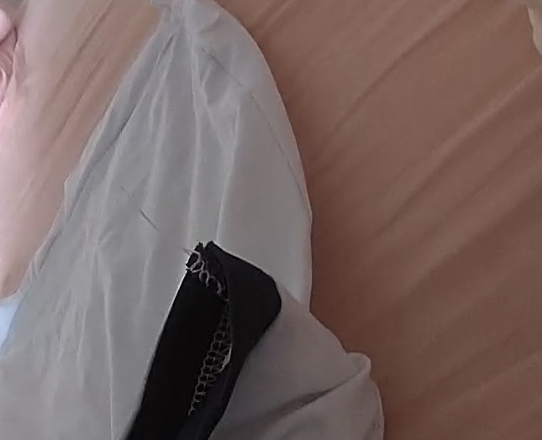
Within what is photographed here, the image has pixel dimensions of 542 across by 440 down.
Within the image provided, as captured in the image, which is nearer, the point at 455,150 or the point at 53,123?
the point at 455,150

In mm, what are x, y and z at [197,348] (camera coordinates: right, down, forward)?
(-16, 28, 109)

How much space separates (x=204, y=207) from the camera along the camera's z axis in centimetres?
23.7

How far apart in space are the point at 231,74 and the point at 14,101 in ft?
1.888

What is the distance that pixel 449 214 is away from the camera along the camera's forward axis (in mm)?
153

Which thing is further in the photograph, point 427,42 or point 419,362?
point 427,42

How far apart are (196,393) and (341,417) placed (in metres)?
0.042

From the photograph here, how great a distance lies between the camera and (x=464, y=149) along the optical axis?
0.156 meters

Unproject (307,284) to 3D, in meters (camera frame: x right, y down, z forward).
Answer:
(0.013, 0.021, 0.176)

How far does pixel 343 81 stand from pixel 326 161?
1.42 inches

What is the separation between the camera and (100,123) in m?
0.371

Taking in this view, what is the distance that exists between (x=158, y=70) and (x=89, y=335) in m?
0.179

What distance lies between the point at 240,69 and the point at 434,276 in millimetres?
153

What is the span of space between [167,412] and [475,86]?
13.8cm

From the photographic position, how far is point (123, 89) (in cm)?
36.1

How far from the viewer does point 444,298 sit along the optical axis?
145 millimetres

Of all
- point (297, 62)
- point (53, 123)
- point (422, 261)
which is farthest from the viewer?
point (53, 123)

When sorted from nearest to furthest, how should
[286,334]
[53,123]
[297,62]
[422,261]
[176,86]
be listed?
1. [286,334]
2. [422,261]
3. [297,62]
4. [176,86]
5. [53,123]

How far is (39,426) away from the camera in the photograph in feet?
0.949

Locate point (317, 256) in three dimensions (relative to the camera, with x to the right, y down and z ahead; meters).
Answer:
(0.017, 0.013, 0.187)

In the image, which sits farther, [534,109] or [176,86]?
[176,86]

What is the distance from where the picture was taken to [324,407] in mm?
125

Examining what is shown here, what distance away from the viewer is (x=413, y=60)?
0.182 metres
